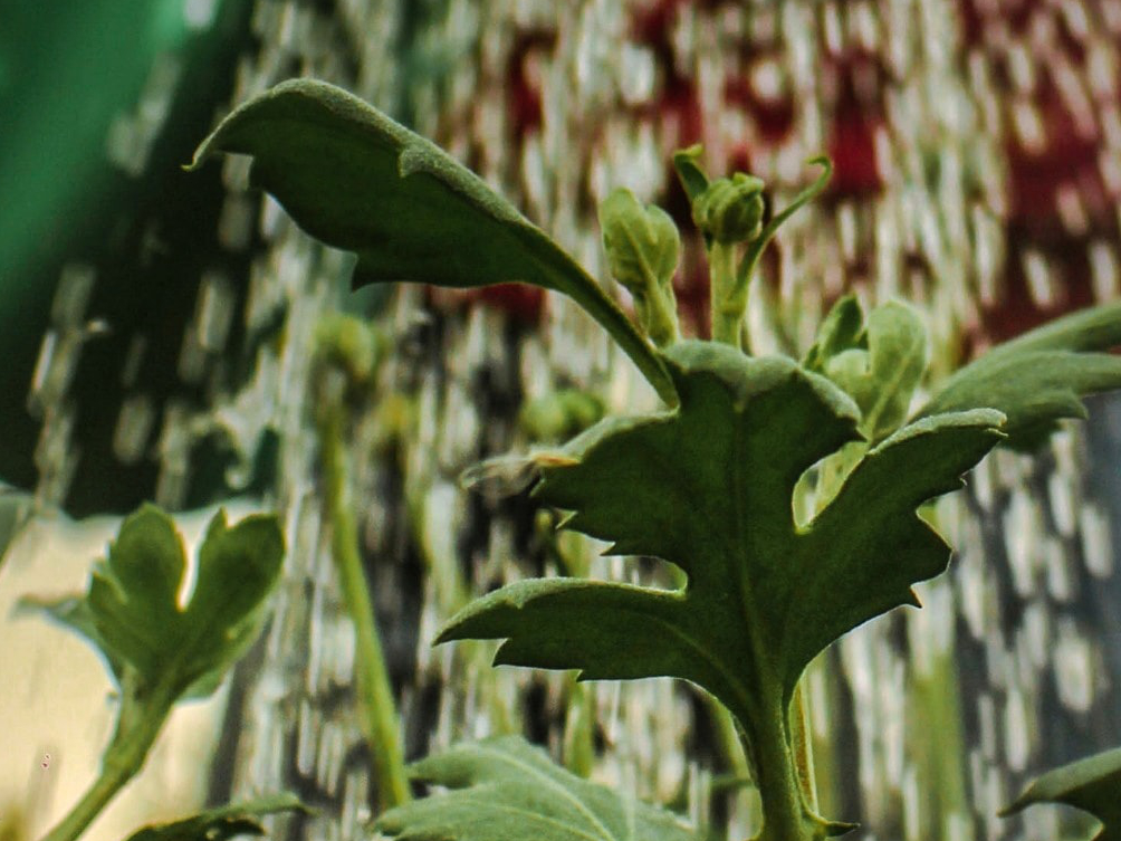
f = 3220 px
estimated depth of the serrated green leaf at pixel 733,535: 35.3cm.
